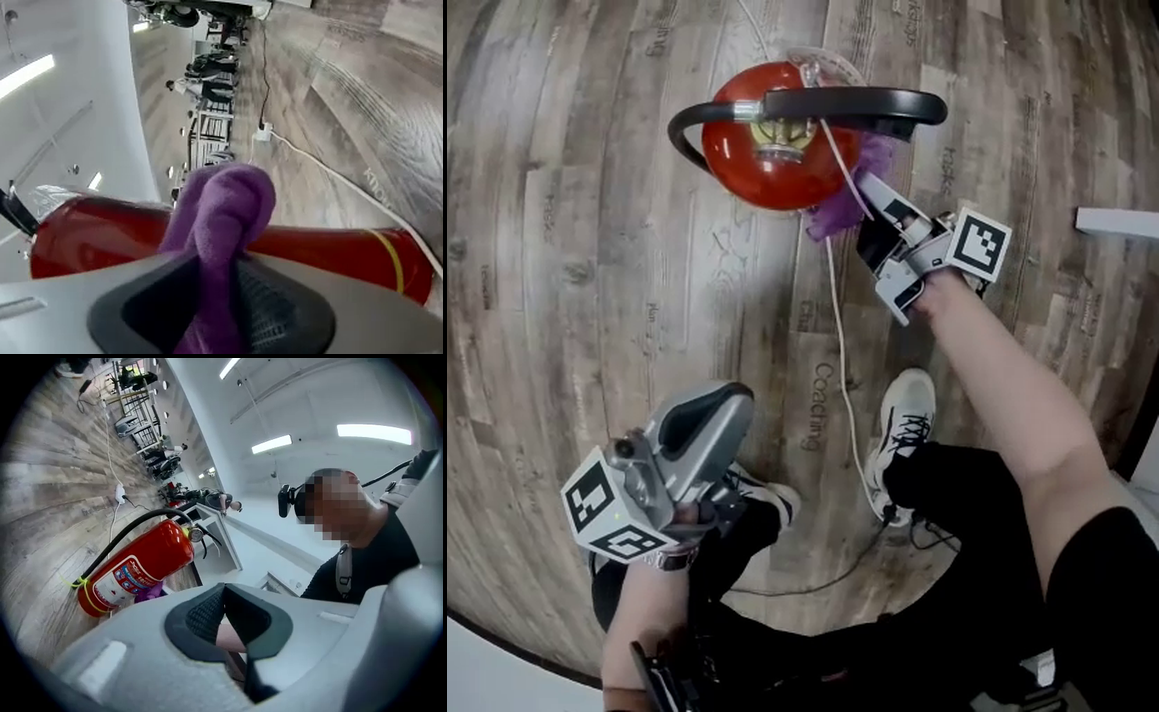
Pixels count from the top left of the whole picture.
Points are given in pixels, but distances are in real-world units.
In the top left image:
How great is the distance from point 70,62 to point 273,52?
3770 millimetres

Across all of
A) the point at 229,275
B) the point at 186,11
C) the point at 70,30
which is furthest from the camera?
the point at 70,30

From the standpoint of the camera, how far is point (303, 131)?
0.520 m

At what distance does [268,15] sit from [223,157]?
5.746 ft

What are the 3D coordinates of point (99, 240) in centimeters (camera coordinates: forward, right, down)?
(12.5, -9.4, 5.1)

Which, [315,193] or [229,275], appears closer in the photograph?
[229,275]

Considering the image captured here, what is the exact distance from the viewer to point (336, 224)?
0.325m

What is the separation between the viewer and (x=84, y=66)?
292.7 centimetres

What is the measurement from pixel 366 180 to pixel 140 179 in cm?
611.6

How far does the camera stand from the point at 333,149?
36.9 cm

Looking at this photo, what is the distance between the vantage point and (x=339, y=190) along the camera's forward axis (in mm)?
333

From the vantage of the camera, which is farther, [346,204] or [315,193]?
[315,193]

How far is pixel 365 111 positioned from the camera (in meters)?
0.269

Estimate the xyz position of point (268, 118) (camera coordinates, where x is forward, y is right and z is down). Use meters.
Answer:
(0.960, 0.257, -0.317)

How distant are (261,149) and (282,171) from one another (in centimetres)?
40.0

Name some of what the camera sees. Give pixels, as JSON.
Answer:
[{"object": "cloth", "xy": [219, 219]}, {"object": "red cylinder", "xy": [341, 251]}]

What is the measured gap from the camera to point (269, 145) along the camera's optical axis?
881 millimetres

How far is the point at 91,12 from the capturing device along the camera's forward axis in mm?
2133
